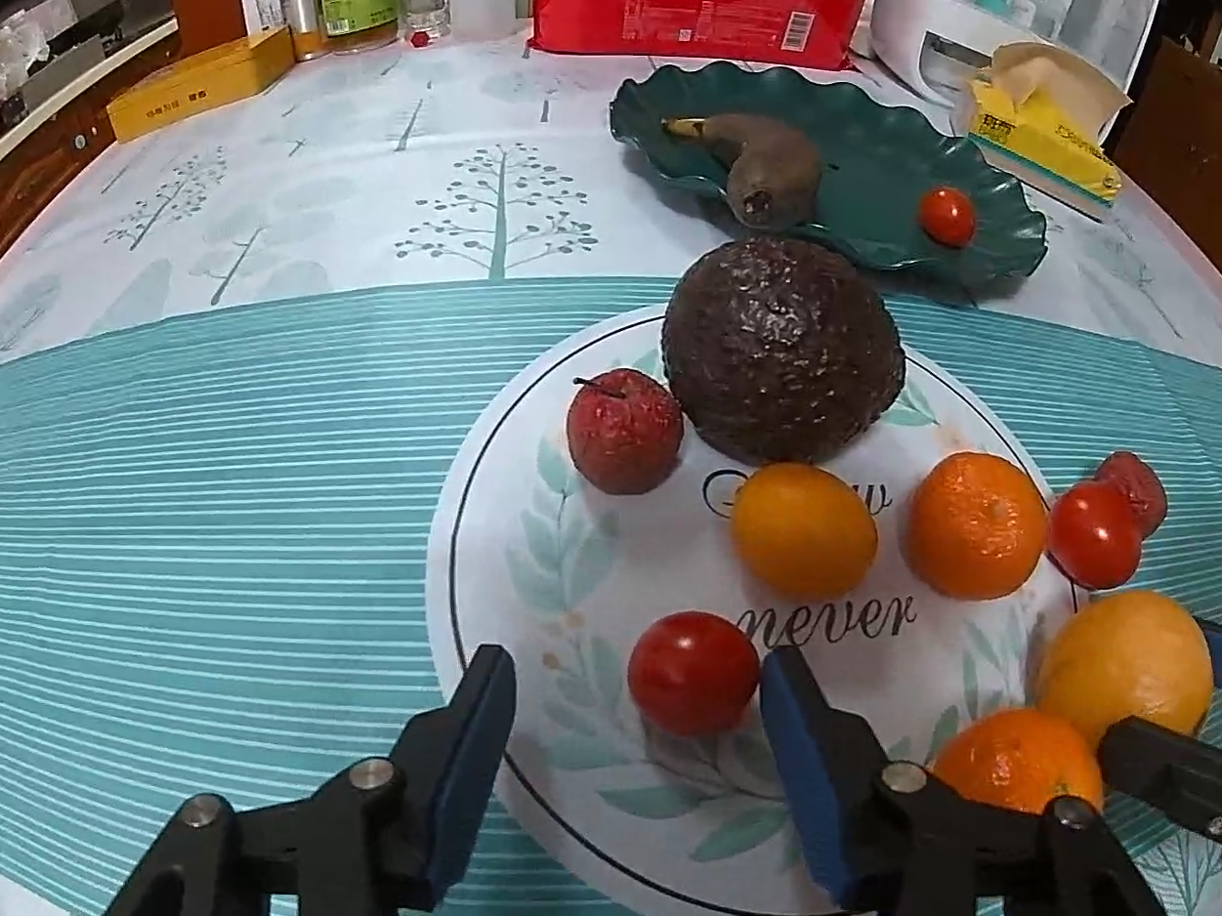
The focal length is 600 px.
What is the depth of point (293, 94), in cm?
34.7
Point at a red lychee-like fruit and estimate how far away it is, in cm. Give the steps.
Pixel: (622, 431)
Edge pixels: (625, 369), (625, 495)
Apparent span = 495 − 369 = 126 px
Physical span ≈ 3.3 cm
Distance from the camera = focal length × physical span ÷ apparent span = 600 × 3.3 ÷ 126 = 15.7 cm
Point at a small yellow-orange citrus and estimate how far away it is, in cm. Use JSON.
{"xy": [804, 528], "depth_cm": 13.2}
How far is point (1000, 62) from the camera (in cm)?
29.1
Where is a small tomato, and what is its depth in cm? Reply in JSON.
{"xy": [694, 671], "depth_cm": 11.6}
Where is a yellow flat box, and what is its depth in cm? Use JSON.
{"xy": [199, 81], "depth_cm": 32.7}
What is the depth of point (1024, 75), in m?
0.286
